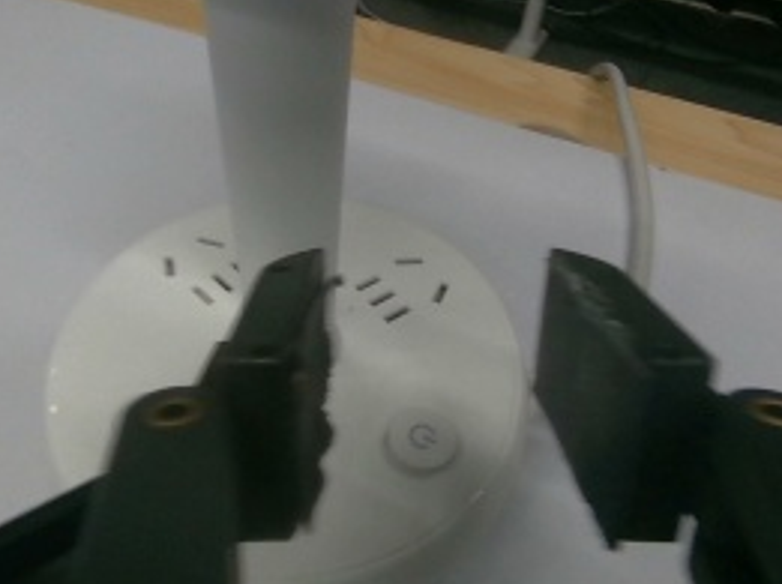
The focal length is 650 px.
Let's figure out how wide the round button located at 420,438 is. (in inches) 0.6 in
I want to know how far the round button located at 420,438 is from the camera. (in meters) 0.144 m
